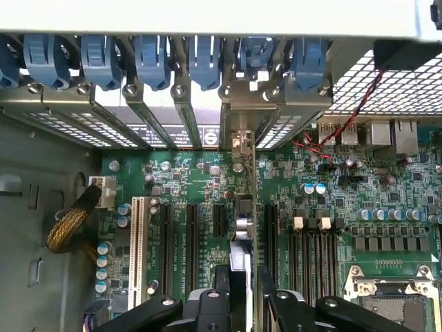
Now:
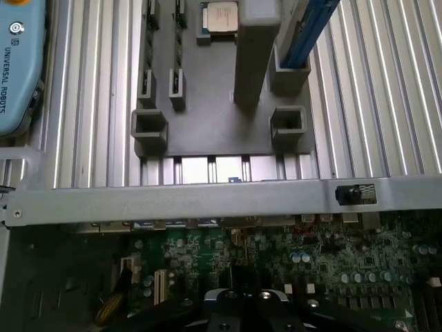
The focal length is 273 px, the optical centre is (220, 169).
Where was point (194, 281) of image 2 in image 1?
[181, 212]
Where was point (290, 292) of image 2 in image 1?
[300, 226]
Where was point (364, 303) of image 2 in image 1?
[385, 245]
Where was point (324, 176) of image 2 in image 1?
hidden
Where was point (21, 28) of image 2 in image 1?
out of view
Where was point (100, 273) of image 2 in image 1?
[59, 189]
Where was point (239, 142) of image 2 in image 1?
hidden
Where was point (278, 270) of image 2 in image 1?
[285, 203]
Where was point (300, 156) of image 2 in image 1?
hidden
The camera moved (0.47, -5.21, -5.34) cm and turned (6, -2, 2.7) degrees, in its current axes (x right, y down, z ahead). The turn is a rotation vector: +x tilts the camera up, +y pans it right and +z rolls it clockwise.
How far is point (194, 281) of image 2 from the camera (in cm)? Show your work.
Same point in image 1: (181, 212)
Lens distortion: small
With the camera's turn undone = (181, 212) rotated by (-6, 2, -2.7) degrees = (193, 243)
Shift in y = 243 - 281 = -38 px
Pixels from centre = 243 - 169 = 74 px
Depth = (focal length · move down - pixels from centre · move ahead) / shift = (273 · (-5.21) - 74 · (-5.34)) / (-38) = (-1422.33 - (-395.16)) / (-38) = -1027.17 / (-38) = 27.0 cm
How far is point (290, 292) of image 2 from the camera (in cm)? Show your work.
Same point in image 1: (300, 226)
Lens distortion: small
With the camera's turn undone = (300, 226) rotated by (-6, 2, -2.7) degrees = (316, 253)
Shift in y = 253 - 292 = -39 px
Pixels from centre = 253 - 169 = 84 px
Depth = (focal length · move down - pixels from centre · move ahead) / shift = (273 · (-5.21) - 84 · (-5.34)) / (-39) = (-1422.33 - (-448.56)) / (-39) = -973.77 / (-39) = 25.0 cm
